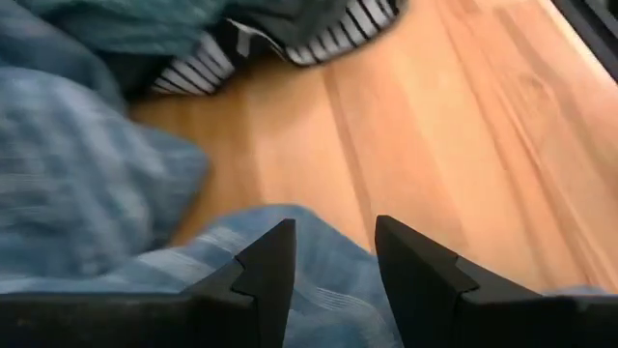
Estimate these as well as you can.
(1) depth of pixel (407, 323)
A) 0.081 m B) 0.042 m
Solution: A) 0.081 m
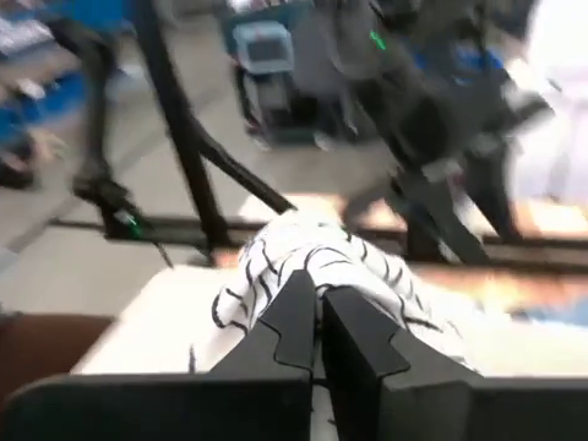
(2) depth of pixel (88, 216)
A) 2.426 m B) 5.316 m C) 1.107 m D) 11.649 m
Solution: A) 2.426 m
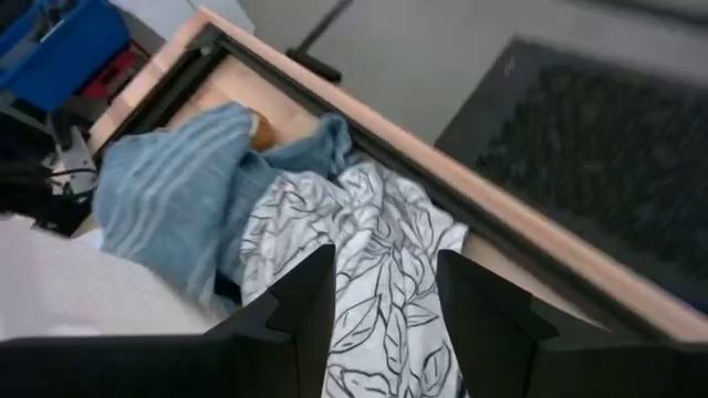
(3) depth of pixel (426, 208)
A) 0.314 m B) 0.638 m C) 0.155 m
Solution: A) 0.314 m
